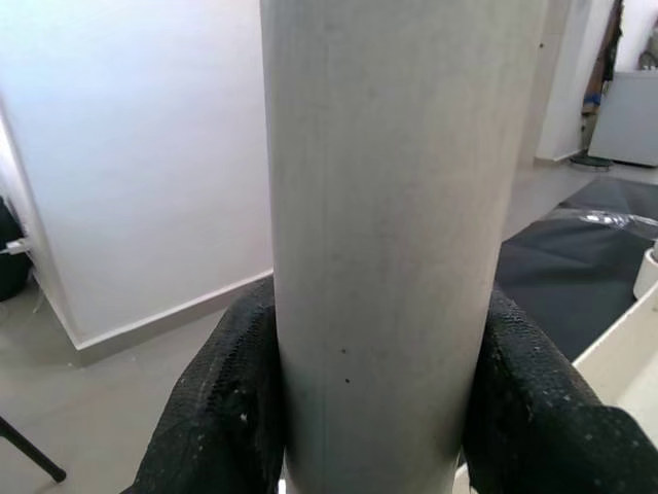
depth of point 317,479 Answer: I'd say 0.073 m.
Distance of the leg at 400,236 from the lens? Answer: The camera is 0.054 m from the leg at 400,236.
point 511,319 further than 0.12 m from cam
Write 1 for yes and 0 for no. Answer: 0
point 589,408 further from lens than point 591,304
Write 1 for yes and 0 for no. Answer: 0
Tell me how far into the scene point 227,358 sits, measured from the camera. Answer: About 0.067 m from the camera.
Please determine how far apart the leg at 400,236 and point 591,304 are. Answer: It's about 0.410 m.
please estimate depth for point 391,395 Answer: 0.062 m, roughly.
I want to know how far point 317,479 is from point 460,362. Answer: 0.033 m or so.
